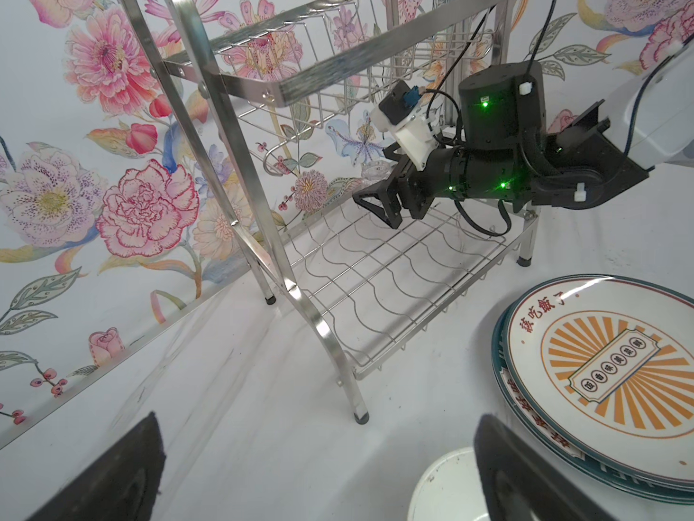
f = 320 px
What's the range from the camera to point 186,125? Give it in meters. around 0.328 m
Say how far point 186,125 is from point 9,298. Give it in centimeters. around 34.0 cm
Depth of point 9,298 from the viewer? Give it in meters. around 0.390 m
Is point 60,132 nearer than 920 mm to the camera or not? yep
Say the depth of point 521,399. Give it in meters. around 0.333 m
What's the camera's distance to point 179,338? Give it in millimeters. around 490 mm
